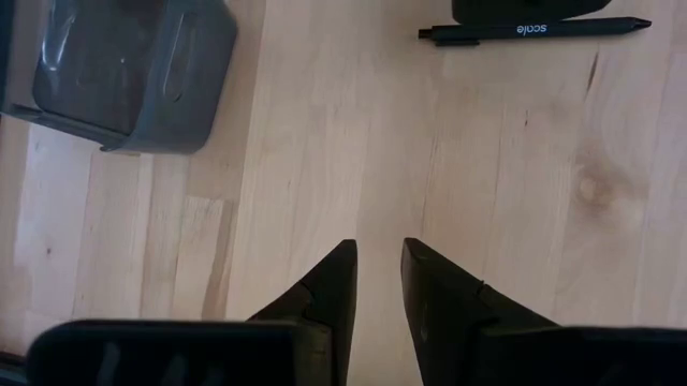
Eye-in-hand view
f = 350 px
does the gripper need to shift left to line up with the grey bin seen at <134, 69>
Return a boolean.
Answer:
True
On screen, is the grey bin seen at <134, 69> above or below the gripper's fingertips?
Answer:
Above
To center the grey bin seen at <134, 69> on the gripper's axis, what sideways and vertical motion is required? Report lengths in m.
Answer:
0.187 m left, 0.057 m up
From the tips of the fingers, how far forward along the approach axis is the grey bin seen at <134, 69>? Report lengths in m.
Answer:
0.208 m
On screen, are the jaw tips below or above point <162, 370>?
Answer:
Above
